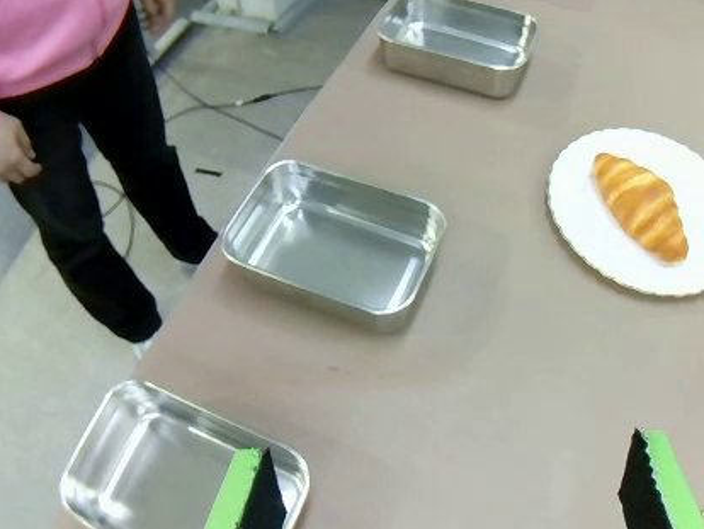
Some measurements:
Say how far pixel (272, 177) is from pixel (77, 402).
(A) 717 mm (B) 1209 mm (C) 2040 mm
B
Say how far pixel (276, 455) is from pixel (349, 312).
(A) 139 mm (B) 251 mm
A
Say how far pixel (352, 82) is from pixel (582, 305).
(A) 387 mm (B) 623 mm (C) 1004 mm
A
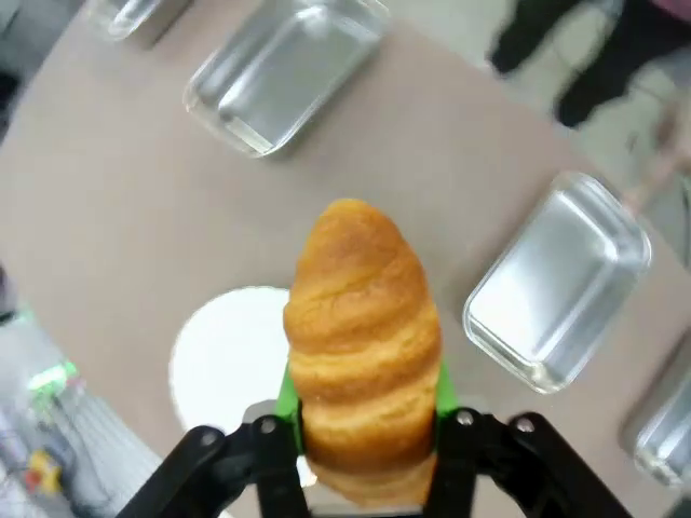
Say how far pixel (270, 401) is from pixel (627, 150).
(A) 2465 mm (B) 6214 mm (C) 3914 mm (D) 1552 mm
D
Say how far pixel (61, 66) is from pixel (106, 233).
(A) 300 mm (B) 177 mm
A
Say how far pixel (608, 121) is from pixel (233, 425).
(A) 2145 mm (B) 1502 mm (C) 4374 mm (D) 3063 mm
B
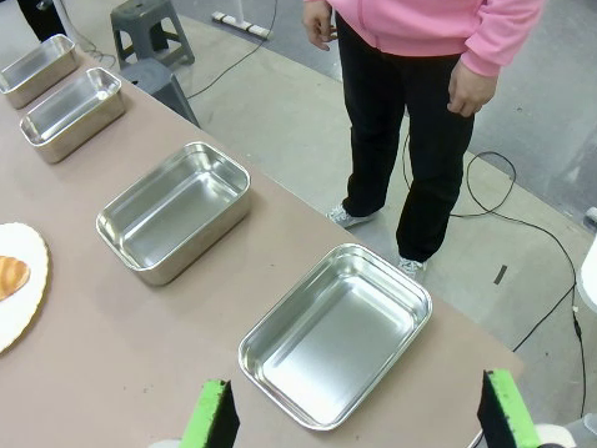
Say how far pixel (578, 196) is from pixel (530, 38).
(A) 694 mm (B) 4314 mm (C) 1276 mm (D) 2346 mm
C
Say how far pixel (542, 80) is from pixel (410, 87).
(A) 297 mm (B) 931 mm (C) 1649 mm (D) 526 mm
C
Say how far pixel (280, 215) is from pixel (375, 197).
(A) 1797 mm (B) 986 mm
B
